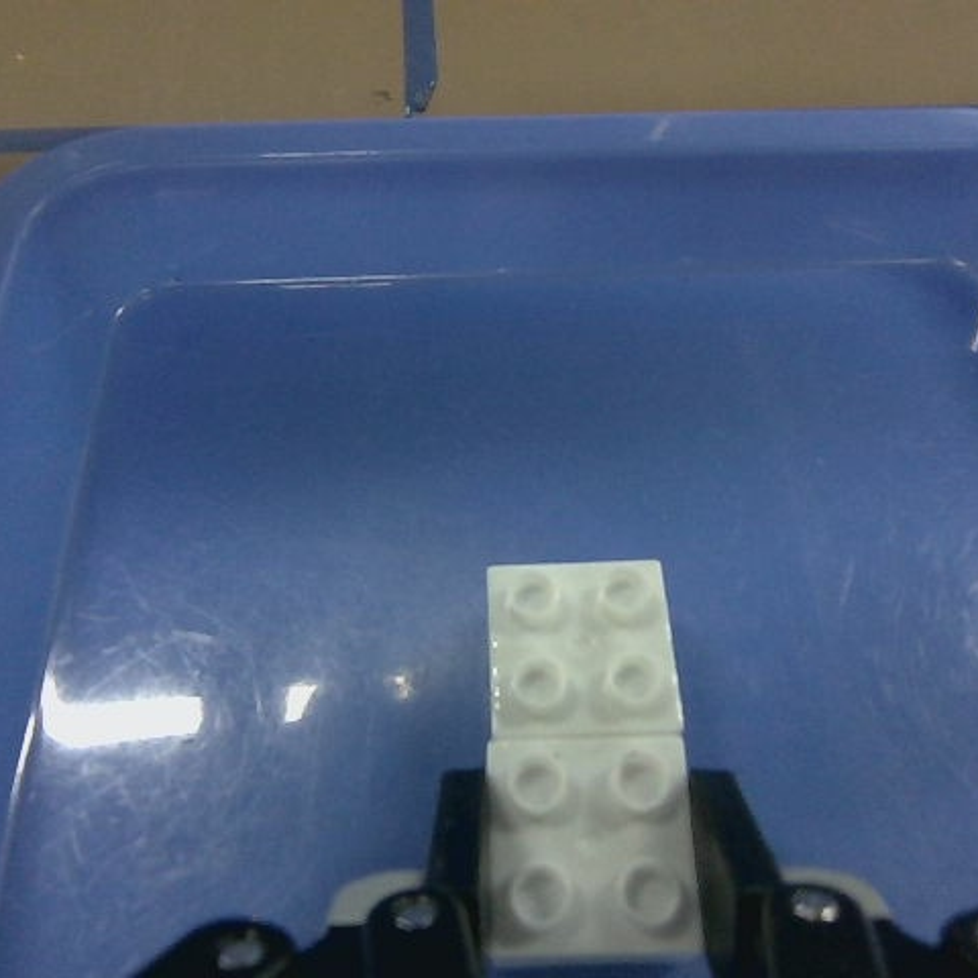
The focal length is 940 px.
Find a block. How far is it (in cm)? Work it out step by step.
Location: (583, 667)
Edge pixels: (491, 652), (670, 646)
Apparent span = √((670 − 491)² + (652 − 646)²) = 179 px
Actual span ≈ 3.1 cm
Distance = focal length × actual span / apparent span = 940 × 3.1 / 179 = 16.3 cm
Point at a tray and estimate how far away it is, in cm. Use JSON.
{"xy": [253, 382], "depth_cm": 21.9}
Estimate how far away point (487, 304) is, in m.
0.233
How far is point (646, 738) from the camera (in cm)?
15.2
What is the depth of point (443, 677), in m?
0.181
